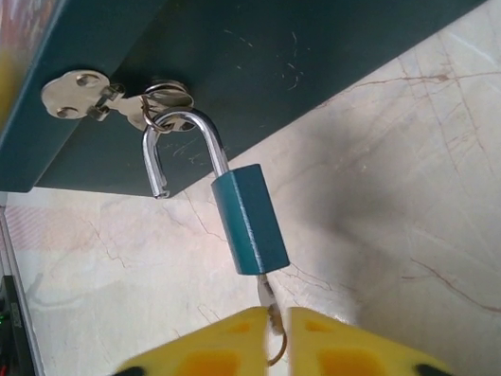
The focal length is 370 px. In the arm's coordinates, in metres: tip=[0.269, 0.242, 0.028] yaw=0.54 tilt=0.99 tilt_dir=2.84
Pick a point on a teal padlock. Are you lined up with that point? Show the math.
Teal padlock: pixel (251, 221)
Going straight down, the gripper lands at: (326, 318)
Offset right in the image ≈ 0.002 m
Offset up in the image ≈ 0.026 m
Image right, in the arm's axes = (cos(yaw), sin(yaw)) = (cos(0.54), sin(0.54)) = (0.858, 0.514)
Image up, in the arm's axes = (-sin(yaw), cos(yaw)) = (-0.514, 0.858)
Move = offset right × image right + offset up × image up = 0.002 × (0.858, 0.514) + 0.026 × (-0.514, 0.858) = (-0.012, 0.023) m
Target = tip + move = (0.269, 0.242) + (-0.012, 0.023) = (0.257, 0.265) m
Length of the move = √((-0.012)² + 0.023²) = 0.026 m
Lined up (within 0.02 m)? 0.026 ≥ 0.02, so no
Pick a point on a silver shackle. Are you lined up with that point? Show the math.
Silver shackle: pixel (218, 159)
Going straight down, the gripper lands at: (326, 318)
Offset right in the image ≈ -0.006 m
Offset up in the image ≈ 0.042 m
Image right, in the arm's axes = (cos(yaw), sin(yaw)) = (cos(0.54), sin(0.54)) = (0.858, 0.514)
Image up, in the arm's axes = (-sin(yaw), cos(yaw)) = (-0.514, 0.858)
Move = offset right × image right + offset up × image up = -0.006 × (0.858, 0.514) + 0.042 × (-0.514, 0.858) = (-0.027, 0.033) m
Target = tip + move = (0.269, 0.242) + (-0.027, 0.033) = (0.242, 0.275) m
Length of the move = √((-0.027)² + 0.033²) = 0.043 m
Lined up (within 0.02 m)? 0.043 ≥ 0.02, so no
